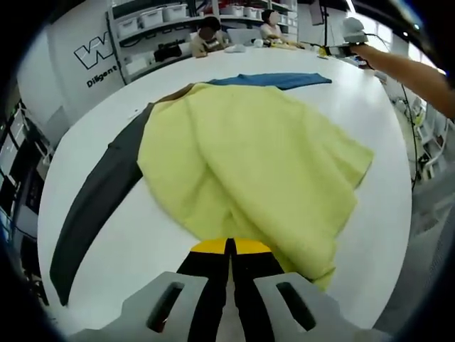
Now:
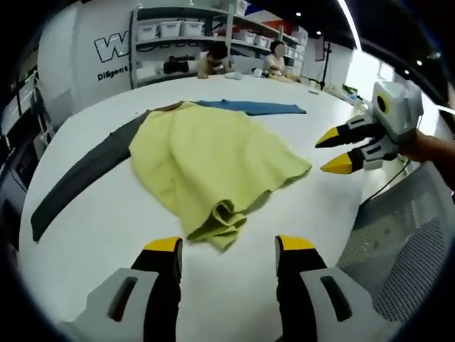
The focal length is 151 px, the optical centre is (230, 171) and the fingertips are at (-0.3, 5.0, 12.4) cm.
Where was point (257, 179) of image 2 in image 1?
[336, 181]
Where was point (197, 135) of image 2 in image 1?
[232, 126]
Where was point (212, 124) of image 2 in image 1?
[243, 107]
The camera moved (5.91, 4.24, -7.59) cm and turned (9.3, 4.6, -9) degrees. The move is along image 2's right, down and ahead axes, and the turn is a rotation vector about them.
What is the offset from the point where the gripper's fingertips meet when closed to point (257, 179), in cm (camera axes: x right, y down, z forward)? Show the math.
Match in image 1: (336, 181)
Lens distortion: too large to triangulate
Depth by eye ≈ 20.1 cm
Right of the camera = (x − centre x) × depth / focal length = (257 − 230) × 20.1 / 151 = 3.6 cm
Down from the camera = (y − centre y) × depth / focal length = (179 − 171) × 20.1 / 151 = 1.1 cm
From the fingertips = (right, down, depth) − fingertips = (3.6, 1.1, 20.1) − (-0.3, 5.0, 12.4) = (3.9, -3.9, 7.7) cm
Between the fingers? no
